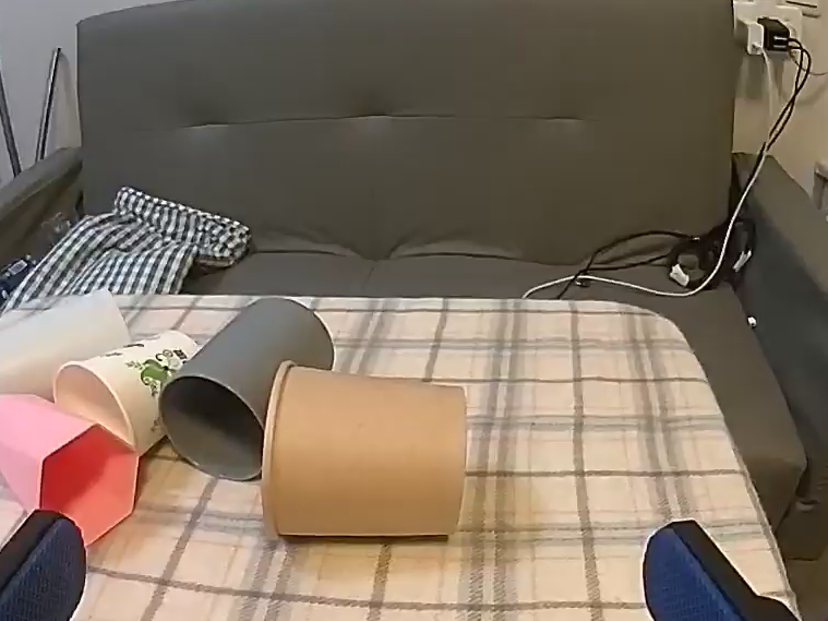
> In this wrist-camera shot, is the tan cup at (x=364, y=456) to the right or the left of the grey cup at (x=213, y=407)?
right
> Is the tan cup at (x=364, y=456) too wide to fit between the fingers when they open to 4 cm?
yes
